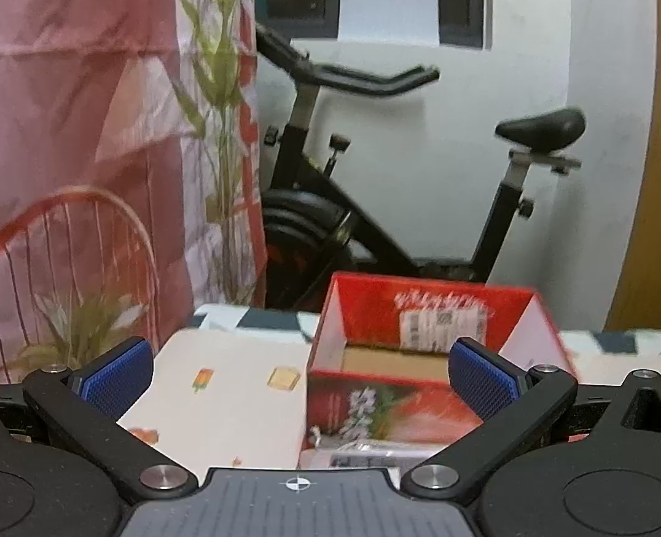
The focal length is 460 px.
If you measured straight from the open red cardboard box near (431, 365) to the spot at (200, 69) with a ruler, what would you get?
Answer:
604 mm.
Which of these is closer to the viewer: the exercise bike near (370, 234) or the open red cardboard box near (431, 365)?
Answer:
The open red cardboard box.
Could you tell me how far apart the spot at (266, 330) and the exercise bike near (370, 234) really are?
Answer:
555 mm.
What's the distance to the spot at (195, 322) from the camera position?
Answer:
773 mm.
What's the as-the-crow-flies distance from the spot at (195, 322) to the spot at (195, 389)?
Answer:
181 mm.
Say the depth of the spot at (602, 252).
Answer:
1034 mm.
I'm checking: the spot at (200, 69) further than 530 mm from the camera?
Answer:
Yes.
